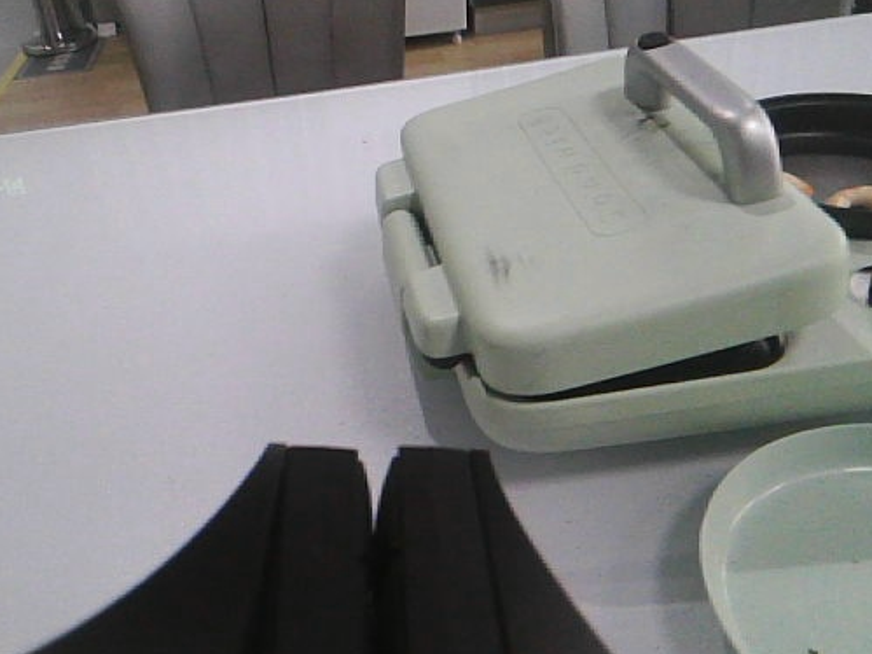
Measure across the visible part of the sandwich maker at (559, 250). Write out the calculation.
Physical span ≈ 20.6 cm
Edges: (390, 276), (822, 211)
Apparent span = √((822 − 390)² + (276 − 211)²) = 437 px
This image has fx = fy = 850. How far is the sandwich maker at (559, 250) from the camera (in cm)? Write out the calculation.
Depth = focal length × physical span ÷ apparent span = 850 × 20.6 ÷ 437 = 40.1 cm
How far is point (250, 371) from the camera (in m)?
0.517
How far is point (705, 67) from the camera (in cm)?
42.5
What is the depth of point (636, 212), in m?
0.407
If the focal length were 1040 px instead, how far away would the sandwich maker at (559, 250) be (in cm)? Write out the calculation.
Depth = focal length × physical span ÷ apparent span = 1040 × 20.6 ÷ 437 = 49.0 cm
